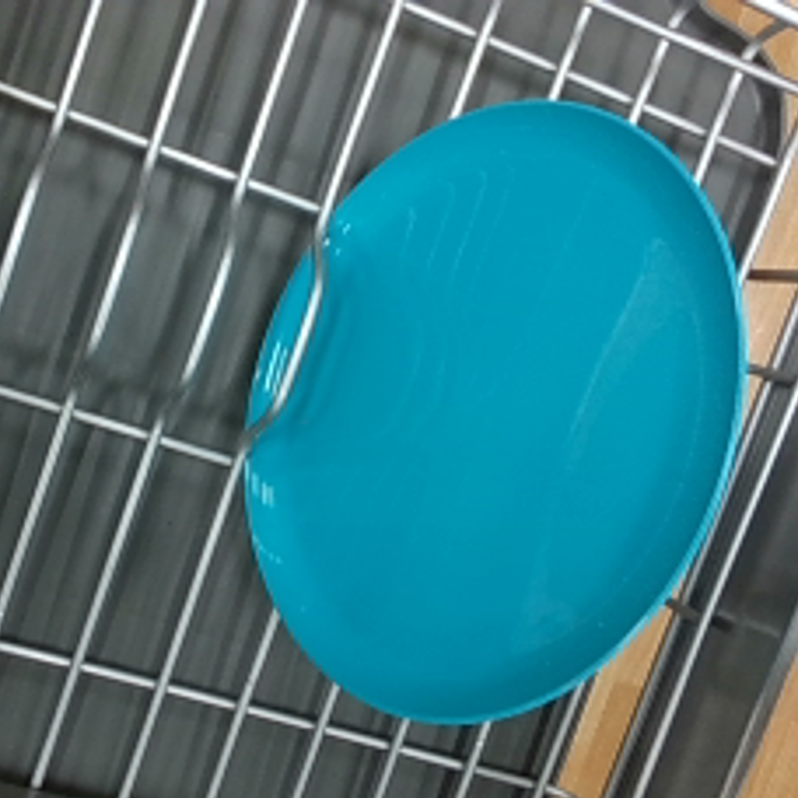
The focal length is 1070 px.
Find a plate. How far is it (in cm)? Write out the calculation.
Position in the image: (488, 477)
Endpoints: (403, 713), (610, 118)
Size in the image = sqrt((610 - 403)^2 + (713 - 118)^2) = 630 px
Real size ≈ 16.9 cm
Depth = focal length * real size / size in the image = 1070 * 16.9 / 630 = 28.7 cm
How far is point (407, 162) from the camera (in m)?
0.34
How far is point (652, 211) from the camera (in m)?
0.28
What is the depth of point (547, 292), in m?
0.30
